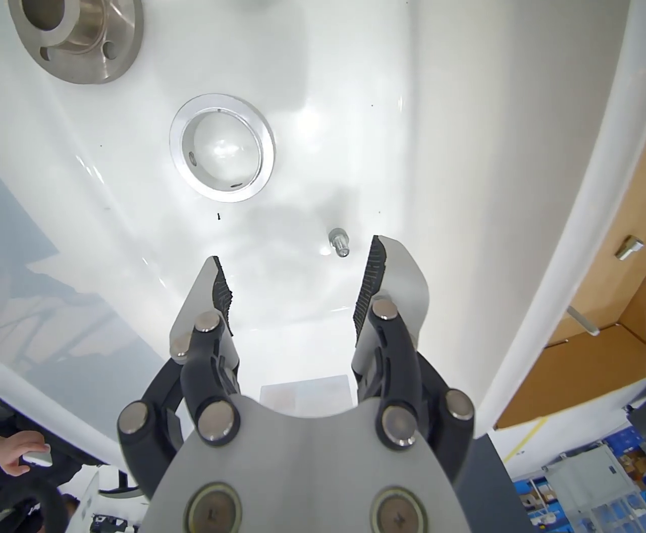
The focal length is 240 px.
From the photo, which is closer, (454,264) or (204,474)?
(204,474)

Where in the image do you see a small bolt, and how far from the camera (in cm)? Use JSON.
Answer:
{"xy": [340, 241], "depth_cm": 15.1}

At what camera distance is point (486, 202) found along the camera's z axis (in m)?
0.148

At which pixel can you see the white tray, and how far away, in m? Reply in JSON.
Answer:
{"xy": [454, 152], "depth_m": 0.131}

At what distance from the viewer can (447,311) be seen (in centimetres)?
20.8

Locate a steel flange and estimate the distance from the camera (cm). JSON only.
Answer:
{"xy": [76, 35], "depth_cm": 8.3}

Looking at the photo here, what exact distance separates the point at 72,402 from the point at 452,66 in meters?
0.243

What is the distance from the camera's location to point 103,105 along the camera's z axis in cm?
11.3

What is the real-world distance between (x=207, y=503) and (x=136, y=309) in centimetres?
18.3

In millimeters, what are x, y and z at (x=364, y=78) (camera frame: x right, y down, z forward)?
(28, -85, 111)

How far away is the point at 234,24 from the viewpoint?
9.8 centimetres

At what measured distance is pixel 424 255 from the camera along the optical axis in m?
0.171

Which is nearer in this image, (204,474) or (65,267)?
(204,474)

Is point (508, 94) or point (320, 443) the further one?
point (508, 94)

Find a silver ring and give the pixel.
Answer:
(223, 147)

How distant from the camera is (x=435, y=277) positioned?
0.603ft

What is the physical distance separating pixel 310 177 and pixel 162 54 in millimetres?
87

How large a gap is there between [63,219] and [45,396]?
0.104m

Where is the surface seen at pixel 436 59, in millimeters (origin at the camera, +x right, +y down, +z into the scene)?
(63, -95, 107)

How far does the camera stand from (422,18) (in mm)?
98

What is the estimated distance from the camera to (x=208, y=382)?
0.221ft
